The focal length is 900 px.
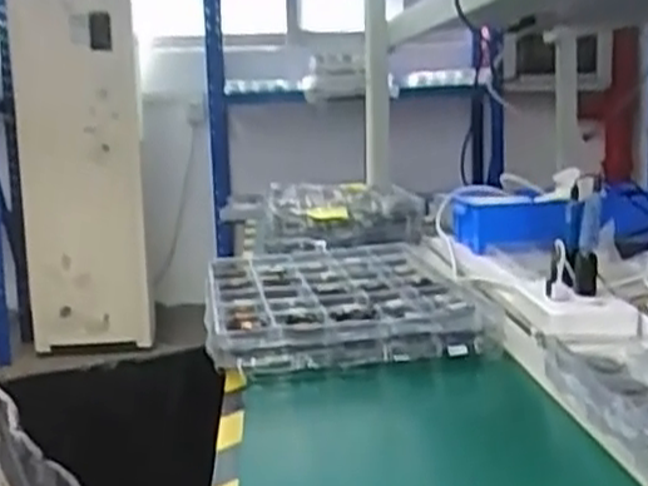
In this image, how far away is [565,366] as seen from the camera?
0.795m

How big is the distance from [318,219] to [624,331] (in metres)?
0.808

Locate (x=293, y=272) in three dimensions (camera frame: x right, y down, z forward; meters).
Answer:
(-0.041, 0.040, 1.208)

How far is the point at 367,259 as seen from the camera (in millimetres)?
1260

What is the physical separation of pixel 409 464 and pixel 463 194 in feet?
2.182

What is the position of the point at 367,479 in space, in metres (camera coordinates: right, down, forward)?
(0.047, 0.251, 0.952)

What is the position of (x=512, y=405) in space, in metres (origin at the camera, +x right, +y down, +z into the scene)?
(0.183, 0.158, 0.871)

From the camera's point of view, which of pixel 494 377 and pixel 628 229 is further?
pixel 628 229

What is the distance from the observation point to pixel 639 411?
26.66 inches

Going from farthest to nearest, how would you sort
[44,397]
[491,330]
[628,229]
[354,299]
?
[44,397], [628,229], [354,299], [491,330]

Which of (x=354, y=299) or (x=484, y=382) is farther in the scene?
(x=354, y=299)

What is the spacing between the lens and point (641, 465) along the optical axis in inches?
24.43

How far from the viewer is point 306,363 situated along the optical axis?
0.920 metres

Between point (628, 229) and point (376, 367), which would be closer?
point (376, 367)

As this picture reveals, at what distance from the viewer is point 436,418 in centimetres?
92.2

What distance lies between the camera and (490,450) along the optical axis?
89.3 centimetres

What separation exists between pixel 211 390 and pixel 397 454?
1.504 feet

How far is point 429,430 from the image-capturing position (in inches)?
36.30

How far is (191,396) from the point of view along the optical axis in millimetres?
1349

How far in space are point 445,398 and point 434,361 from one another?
0.132 ft

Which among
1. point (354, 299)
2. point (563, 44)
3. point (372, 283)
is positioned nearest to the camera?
point (354, 299)

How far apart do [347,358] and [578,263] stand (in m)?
0.286

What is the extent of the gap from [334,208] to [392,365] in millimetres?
751
